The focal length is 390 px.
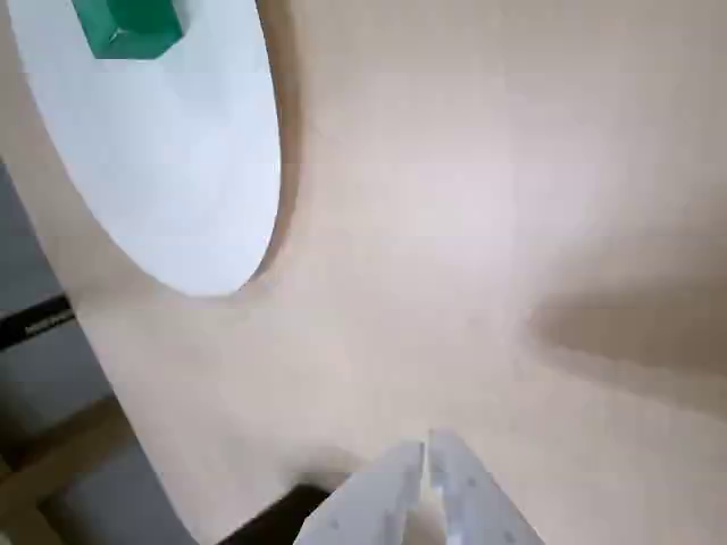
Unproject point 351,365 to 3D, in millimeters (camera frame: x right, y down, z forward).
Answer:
(8, 28, 166)

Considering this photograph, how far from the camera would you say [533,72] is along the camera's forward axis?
0.09 metres

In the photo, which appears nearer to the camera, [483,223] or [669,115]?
[669,115]

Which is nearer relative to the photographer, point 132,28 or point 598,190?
point 598,190

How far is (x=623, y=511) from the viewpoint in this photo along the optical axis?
0.422 ft

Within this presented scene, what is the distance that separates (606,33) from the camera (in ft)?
0.27

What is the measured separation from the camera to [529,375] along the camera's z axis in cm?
12.6

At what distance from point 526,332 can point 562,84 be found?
0.219 ft

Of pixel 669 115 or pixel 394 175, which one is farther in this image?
pixel 394 175

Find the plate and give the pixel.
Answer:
(170, 149)

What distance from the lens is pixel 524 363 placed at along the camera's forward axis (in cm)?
12.5

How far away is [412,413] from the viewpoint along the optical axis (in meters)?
0.16

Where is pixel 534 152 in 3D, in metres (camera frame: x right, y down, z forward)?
(0.051, -0.037, 0.100)

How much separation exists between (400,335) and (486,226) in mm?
51

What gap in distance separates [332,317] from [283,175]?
58mm

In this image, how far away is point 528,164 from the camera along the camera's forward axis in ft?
0.33

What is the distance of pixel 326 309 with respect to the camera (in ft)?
0.53

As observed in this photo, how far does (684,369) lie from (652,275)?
2.7cm

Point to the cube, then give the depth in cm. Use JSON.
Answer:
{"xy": [125, 25], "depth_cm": 13.1}
